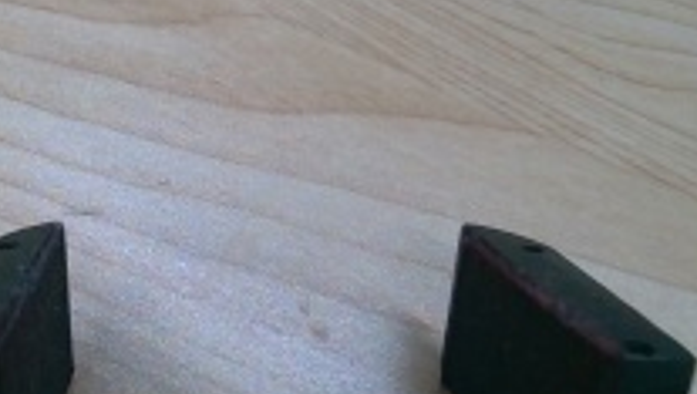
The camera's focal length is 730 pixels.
closer to viewer the surface at (580, 197) vs the surface at (213, 314) = The surface at (213, 314).
camera range to the surface at (213, 247) = 4.5 inches.
the surface at (462, 99) camera depth = 5.6 inches.
the surface at (133, 328) depth = 4.1 inches.
the surface at (691, 294) camera distance = 5.0 inches.
measured depth of the surface at (553, 149) = 5.5 inches.
